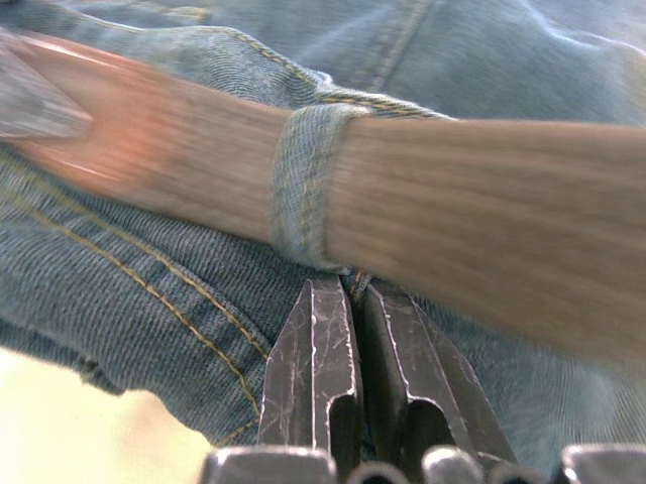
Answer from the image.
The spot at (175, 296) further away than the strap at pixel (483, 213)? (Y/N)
Y
